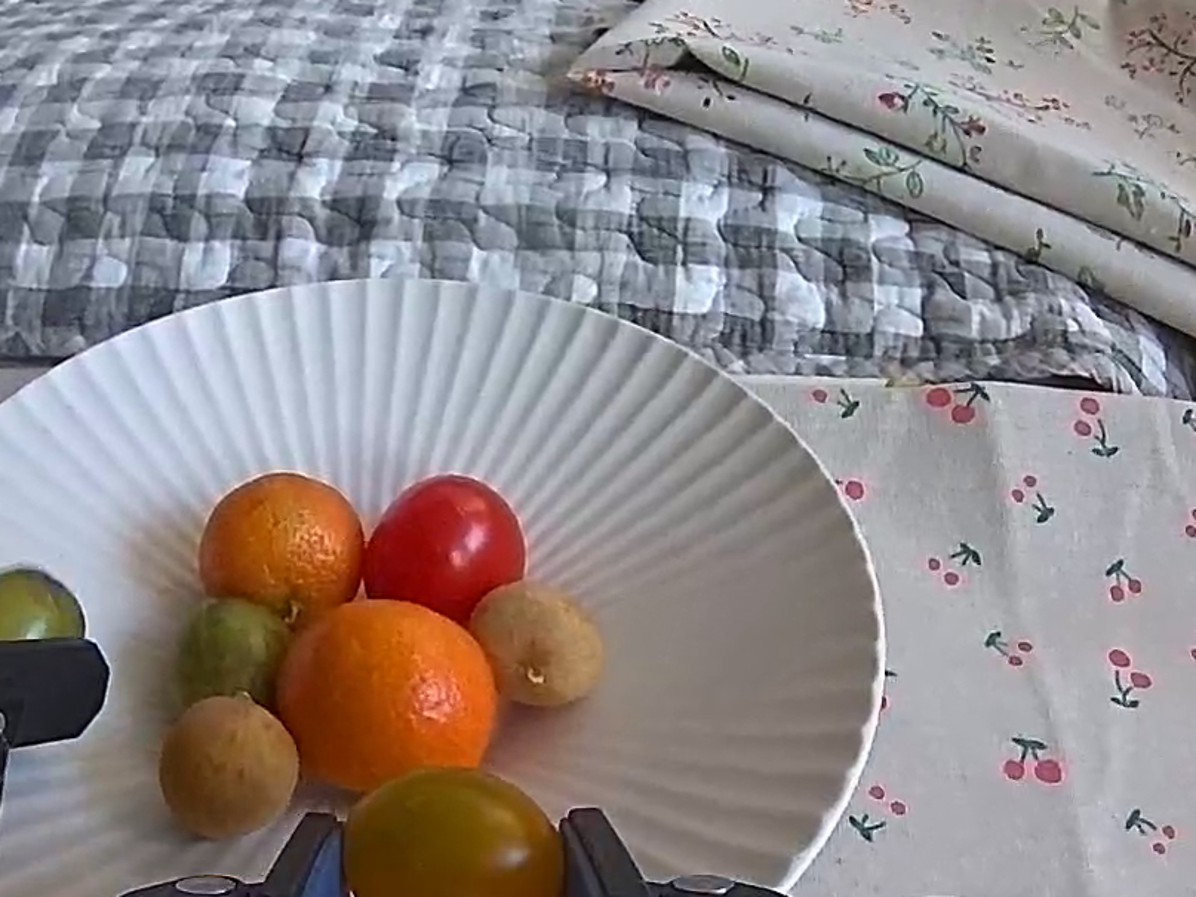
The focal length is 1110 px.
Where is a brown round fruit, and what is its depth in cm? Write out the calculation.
Position in the image: (227, 761)
Edge pixels: (228, 696), (228, 836)
Span in pixels = 836 - 696 = 140 px
True span ≈ 2.6 cm
Depth = focal length · true span / span in pixels = 1110 · 2.6 / 140 = 20.6 cm
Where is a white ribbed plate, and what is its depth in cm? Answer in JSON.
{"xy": [721, 567], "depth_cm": 23.7}
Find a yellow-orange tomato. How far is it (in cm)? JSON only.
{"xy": [449, 854], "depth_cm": 13.0}
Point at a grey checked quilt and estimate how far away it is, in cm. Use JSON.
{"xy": [70, 131], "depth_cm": 36.2}
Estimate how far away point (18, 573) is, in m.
0.197
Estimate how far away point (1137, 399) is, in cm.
27.8
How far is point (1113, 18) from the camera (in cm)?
39.3
